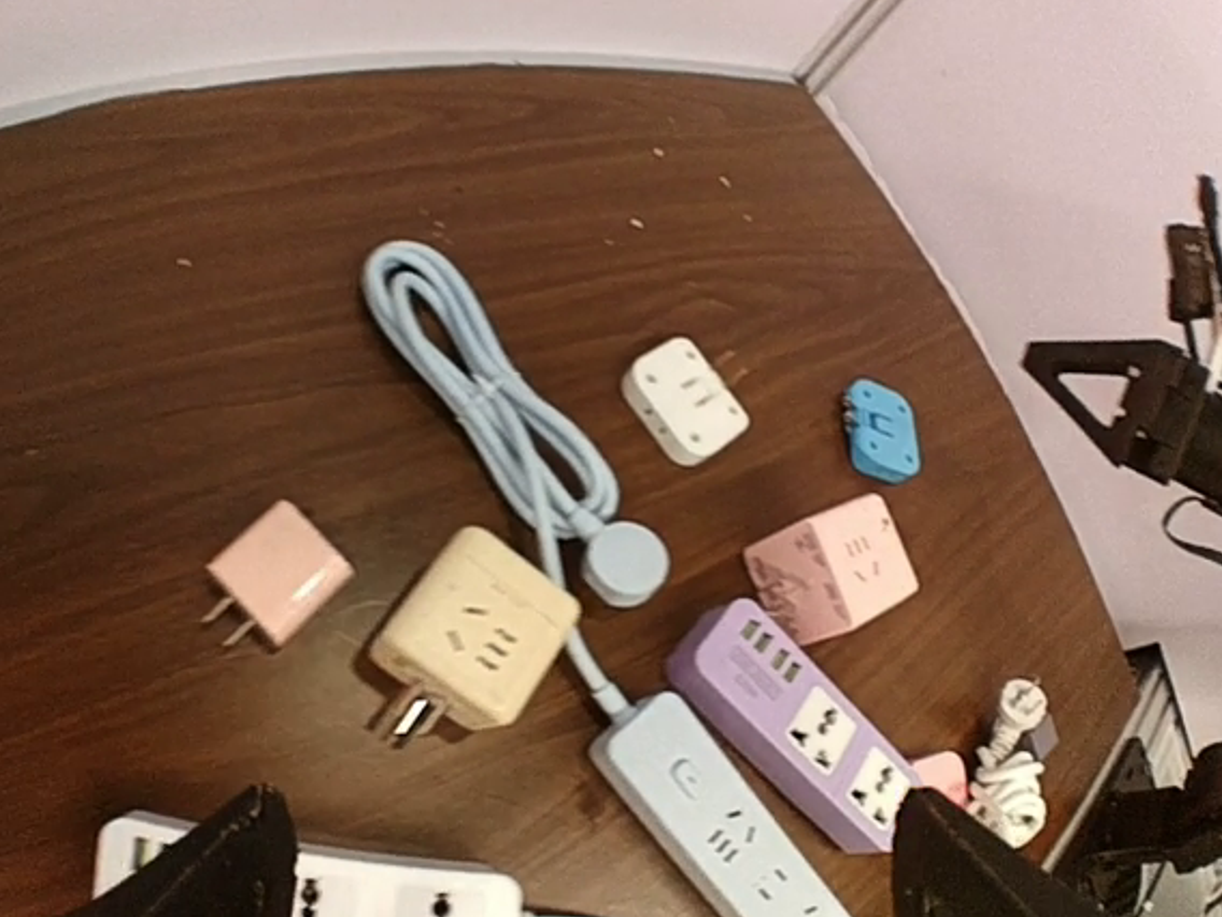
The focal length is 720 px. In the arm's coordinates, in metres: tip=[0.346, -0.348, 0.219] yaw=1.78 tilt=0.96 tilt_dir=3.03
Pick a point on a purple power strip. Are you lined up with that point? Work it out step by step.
Purple power strip: at (736, 668)
Going straight down, the gripper lands at: (381, 805)
Error right in the picture: about 0.153 m
Error up in the picture: about 0.067 m
Picture right, in the arm's axes = (cos(yaw), sin(yaw)) = (cos(1.78), sin(1.78)) = (-0.208, 0.978)
Picture up, in the arm's axes = (-sin(yaw), cos(yaw)) = (-0.978, -0.208)
Move = error right * picture right + error up * picture up = 0.153 * (-0.208, 0.978) + 0.067 * (-0.978, -0.208) = (-0.097, 0.136) m
Target = tip + move = (0.346, -0.348) + (-0.097, 0.136) = (0.249, -0.212) m
Length of the move = sqrt((-0.097)^2 + 0.136^2) = 0.167 m
Lined up (within 0.02 m)? 0.167 >= 0.02, so no
